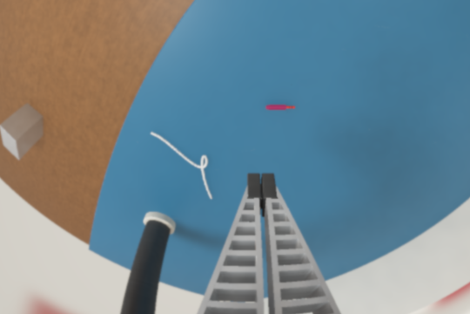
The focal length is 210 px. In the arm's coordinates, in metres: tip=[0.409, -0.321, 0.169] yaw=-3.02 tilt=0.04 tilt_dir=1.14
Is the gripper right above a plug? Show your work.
Plug: at (278, 106)
Going straight down, the gripper lands at: (256, 92)
Offset right in the picture ≈ 0.032 m
Offset up in the picture ≈ -0.020 m
Picture right, in the arm's axes = (cos(yaw), sin(yaw)) = (cos(-3.02), sin(-3.02)) = (-0.993, -0.121)
Picture up, in the arm's axes = (-sin(yaw), cos(yaw)) = (0.121, -0.993)
Move = offset right * picture right + offset up * picture up = 0.032 * (-0.993, -0.121) + (-0.020) * (0.121, -0.993) = (-0.034, 0.016) m
Target = tip + move = (0.409, -0.321) + (-0.034, 0.016) = (0.375, -0.305) m
Distance to move = sqrt((-0.034)^2 + 0.016^2) = 0.038 m
Lined up (within 0.02 m)? 0.038 >= 0.02, so no
